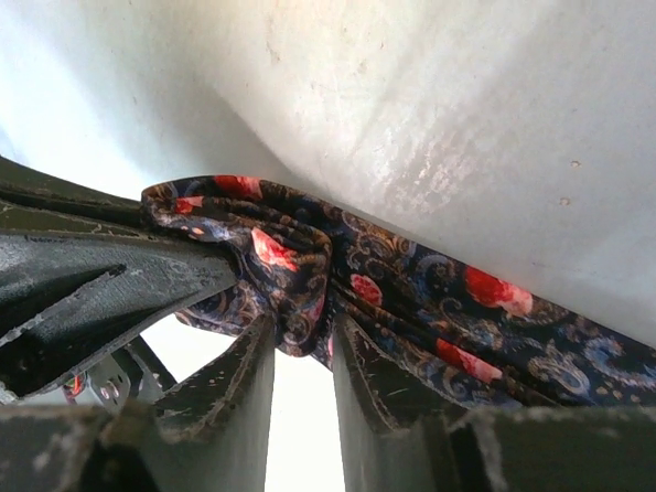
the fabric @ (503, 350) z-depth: 0.119m.
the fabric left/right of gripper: Right.
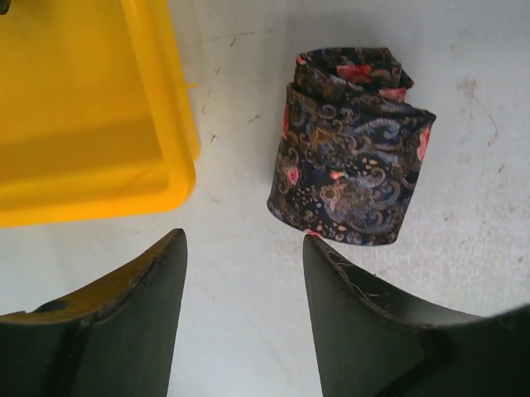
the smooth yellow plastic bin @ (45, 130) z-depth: 0.264m.
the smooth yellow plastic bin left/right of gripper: Left.
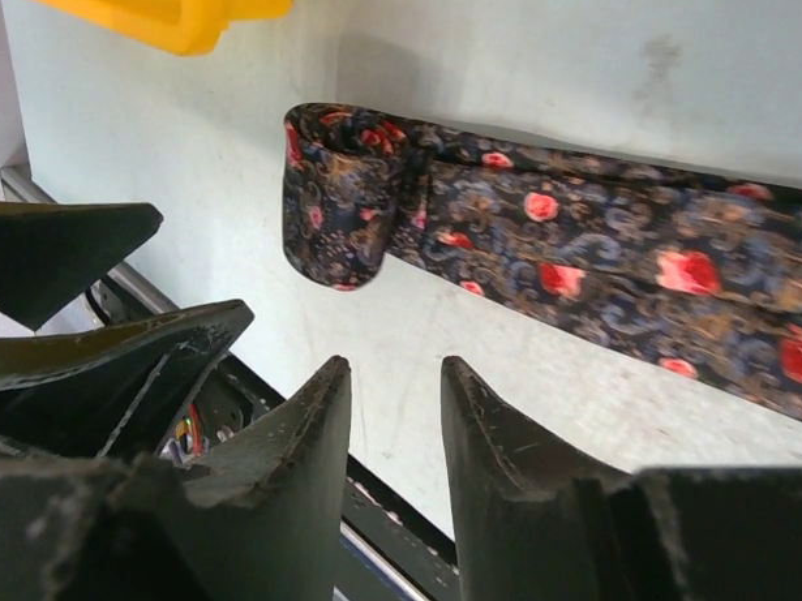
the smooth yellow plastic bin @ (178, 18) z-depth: 0.221m.
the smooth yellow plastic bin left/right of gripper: Left.
